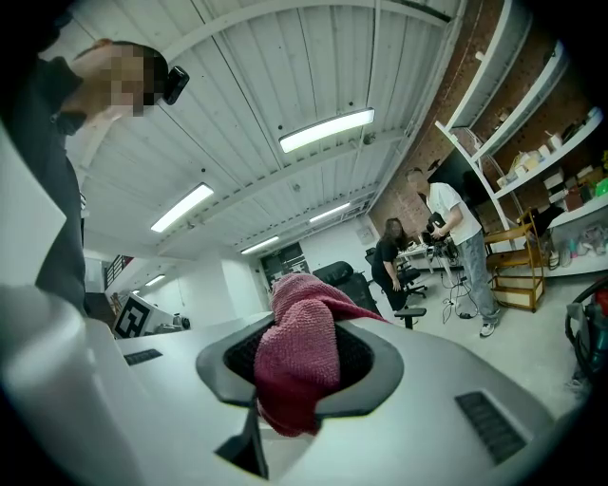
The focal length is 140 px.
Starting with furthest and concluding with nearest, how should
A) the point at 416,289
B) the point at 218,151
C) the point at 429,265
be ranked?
the point at 429,265
the point at 416,289
the point at 218,151

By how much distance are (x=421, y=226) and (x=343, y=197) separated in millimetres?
2226

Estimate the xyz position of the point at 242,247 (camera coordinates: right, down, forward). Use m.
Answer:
(-1.864, 0.221, 4.387)

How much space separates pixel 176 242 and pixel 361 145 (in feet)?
13.19

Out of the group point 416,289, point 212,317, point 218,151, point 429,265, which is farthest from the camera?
point 212,317

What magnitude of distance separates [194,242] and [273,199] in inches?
94.16

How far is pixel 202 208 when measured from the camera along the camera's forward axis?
2.34m

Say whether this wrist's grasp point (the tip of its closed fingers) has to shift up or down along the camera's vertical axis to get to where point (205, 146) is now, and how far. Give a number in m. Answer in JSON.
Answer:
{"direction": "up", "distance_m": 1.199}

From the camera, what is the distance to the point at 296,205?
365.7 centimetres

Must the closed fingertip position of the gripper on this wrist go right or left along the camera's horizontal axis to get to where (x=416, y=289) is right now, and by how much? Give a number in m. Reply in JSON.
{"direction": "right", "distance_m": 2.180}

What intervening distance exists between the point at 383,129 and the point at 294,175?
187.8 cm

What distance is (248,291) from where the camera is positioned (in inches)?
164.83

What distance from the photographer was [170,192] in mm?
1661

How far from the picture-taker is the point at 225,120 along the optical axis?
1.20 metres

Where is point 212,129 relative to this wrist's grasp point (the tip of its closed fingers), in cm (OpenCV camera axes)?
(-99.8, -130.8, 112.2)

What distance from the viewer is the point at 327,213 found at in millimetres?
3886

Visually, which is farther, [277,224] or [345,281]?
[277,224]

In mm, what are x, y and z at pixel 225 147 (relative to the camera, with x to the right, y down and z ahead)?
(-965, -1187, 1525)

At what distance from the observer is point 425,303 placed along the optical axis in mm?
1744

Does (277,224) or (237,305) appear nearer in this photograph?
(237,305)

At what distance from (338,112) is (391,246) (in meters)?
1.94

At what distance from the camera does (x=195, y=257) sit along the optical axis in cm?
376.6

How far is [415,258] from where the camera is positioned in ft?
10.46

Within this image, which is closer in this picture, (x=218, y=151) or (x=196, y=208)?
(x=218, y=151)

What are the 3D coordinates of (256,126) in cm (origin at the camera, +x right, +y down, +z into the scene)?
(-54.8, -138.2, 143.4)

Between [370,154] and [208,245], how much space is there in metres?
4.73

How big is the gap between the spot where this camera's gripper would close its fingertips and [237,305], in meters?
4.08
